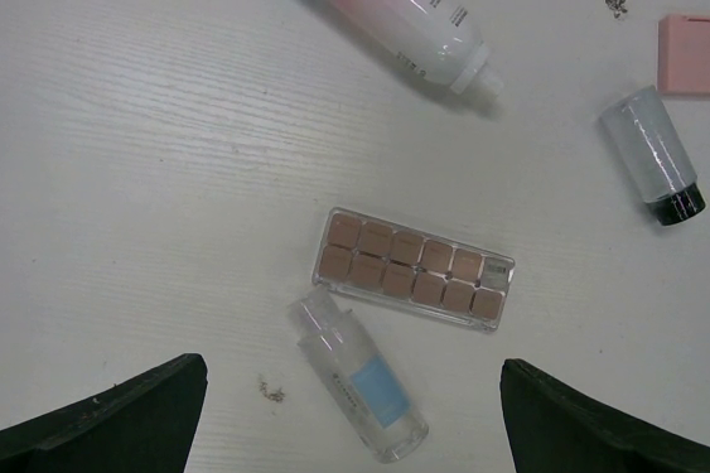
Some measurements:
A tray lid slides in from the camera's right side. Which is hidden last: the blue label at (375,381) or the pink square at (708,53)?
The blue label.
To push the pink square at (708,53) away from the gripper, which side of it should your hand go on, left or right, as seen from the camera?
Left.
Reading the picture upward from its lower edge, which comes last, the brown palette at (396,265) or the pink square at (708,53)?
The pink square.
